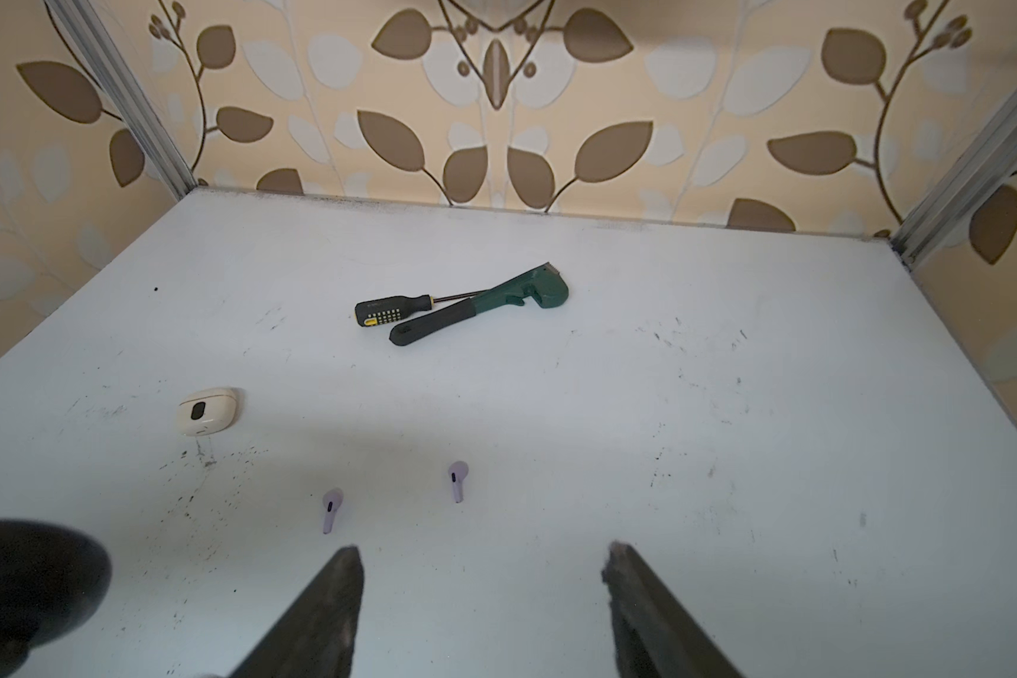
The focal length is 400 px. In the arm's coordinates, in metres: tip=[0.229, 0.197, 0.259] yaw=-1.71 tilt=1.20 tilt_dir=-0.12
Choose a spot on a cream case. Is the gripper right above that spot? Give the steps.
Cream case: pixel (207, 412)
Where the gripper would land: (498, 671)
Error right in the picture ≈ -0.283 m
Error up in the picture ≈ 0.195 m
Picture right, in the arm's axes = (cos(yaw), sin(yaw)) = (cos(-1.71), sin(-1.71)) = (-0.139, -0.990)
Picture up, in the arm's axes = (-sin(yaw), cos(yaw)) = (0.990, -0.139)
Move = error right × picture right + error up × picture up = -0.283 × (-0.139, -0.990) + 0.195 × (0.990, -0.139) = (0.232, 0.253) m
Goal = tip + move = (0.229, 0.197) + (0.232, 0.253) = (0.461, 0.450) m
Distance to move = √(0.232² + 0.253²) = 0.343 m
Lined up (within 0.02 m)? 0.343 ≥ 0.02, so no
